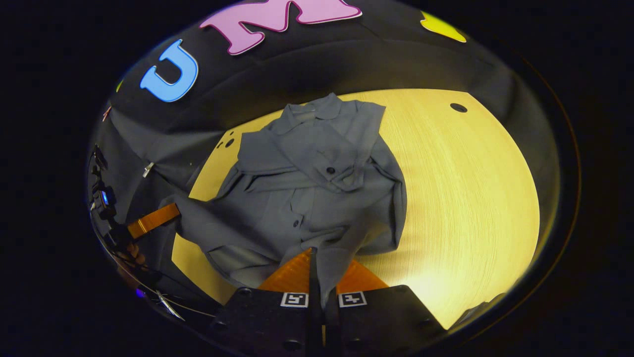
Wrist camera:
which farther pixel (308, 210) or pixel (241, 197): Pixel (241, 197).
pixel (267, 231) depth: 0.27 m.
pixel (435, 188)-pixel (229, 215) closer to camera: Pixel (435, 188).
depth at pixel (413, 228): 0.20 m.
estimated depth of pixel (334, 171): 0.25 m.
